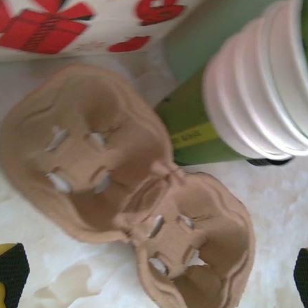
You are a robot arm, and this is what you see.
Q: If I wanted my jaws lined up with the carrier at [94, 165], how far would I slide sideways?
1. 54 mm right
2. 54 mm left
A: 2
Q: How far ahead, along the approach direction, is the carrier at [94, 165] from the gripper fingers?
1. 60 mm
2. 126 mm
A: 2
